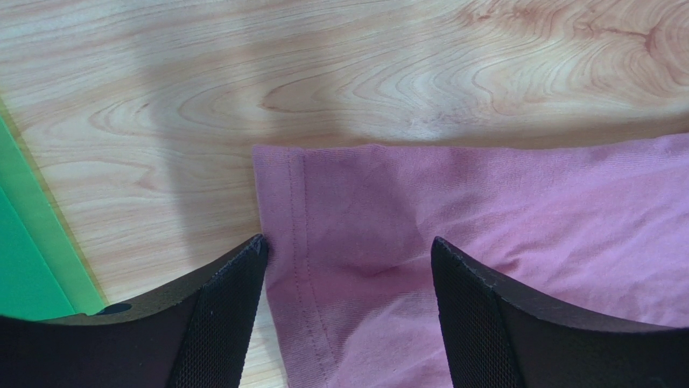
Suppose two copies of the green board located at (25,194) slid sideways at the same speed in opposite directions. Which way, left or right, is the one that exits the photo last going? right
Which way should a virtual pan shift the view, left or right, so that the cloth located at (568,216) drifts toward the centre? right
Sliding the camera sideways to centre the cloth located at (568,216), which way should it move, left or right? right
